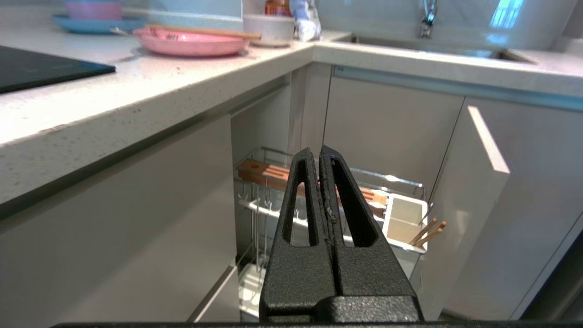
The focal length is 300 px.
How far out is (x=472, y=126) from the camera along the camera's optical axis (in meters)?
0.524

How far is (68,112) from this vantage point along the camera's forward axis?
9.67 inches

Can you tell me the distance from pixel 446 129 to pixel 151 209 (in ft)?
2.142

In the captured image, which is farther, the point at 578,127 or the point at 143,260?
the point at 578,127

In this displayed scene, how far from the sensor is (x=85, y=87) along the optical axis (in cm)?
30.9

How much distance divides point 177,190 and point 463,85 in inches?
24.53

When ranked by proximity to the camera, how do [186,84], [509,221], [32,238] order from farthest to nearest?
[509,221], [186,84], [32,238]

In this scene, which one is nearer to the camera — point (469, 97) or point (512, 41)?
point (469, 97)

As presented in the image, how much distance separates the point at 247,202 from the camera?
693 mm

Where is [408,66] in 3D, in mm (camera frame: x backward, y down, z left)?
(-661, -217, -260)

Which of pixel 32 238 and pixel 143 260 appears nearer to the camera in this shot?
pixel 32 238

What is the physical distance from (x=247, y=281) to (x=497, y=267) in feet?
2.333

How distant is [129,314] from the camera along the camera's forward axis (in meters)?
0.373

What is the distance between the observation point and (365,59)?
69.0cm

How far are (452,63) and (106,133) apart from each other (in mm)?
649

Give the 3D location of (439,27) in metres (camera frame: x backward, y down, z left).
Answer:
(-1.095, -0.505, -0.547)

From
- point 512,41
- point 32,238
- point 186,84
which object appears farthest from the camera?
point 512,41

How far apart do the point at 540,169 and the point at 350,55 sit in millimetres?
501

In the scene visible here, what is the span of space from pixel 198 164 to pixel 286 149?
387 millimetres

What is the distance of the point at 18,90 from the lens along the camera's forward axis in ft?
0.933

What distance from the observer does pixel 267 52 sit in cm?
57.7

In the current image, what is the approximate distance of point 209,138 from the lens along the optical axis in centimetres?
45.5

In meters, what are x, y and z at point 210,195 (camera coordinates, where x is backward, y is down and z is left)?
(-0.494, 0.054, 0.136)
